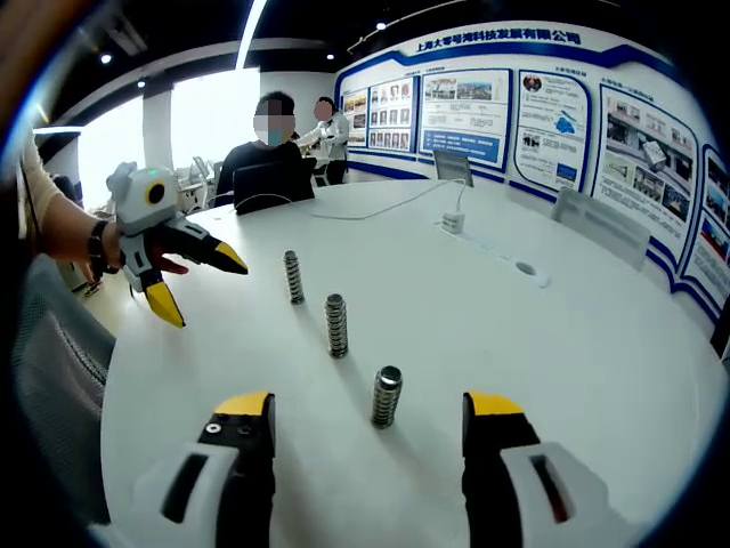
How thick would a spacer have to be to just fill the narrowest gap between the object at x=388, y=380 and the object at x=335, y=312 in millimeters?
61
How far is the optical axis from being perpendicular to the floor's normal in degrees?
31
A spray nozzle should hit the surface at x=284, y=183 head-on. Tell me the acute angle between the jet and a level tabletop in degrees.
11
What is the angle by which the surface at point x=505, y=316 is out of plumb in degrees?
90
